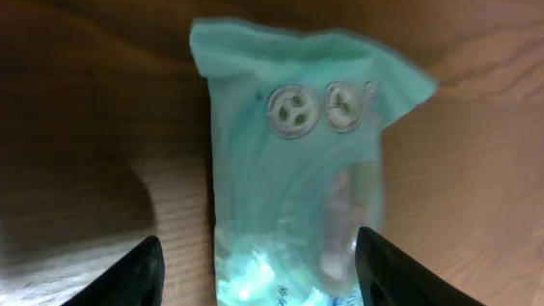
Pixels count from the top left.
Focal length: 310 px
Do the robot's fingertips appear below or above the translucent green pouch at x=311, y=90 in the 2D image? In the 2D image, the robot's fingertips are below the translucent green pouch at x=311, y=90.
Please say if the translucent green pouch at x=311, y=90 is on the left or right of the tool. The translucent green pouch at x=311, y=90? right.
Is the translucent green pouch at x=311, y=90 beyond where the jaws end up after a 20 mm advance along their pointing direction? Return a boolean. true
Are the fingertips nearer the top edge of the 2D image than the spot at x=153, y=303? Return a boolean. True.
